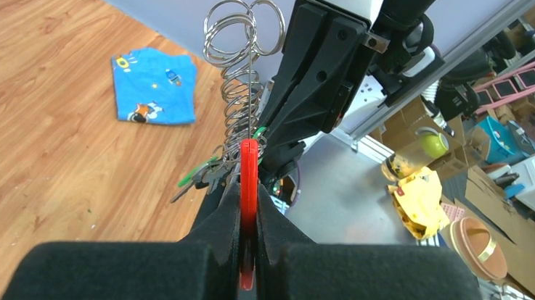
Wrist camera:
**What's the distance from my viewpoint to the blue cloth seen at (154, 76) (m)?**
About 0.658 m.

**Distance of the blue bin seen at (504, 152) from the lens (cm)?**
About 274.4 cm.

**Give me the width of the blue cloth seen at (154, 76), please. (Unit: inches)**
About 6.2 in.

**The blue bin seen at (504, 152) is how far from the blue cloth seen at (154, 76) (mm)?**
About 3230 mm.

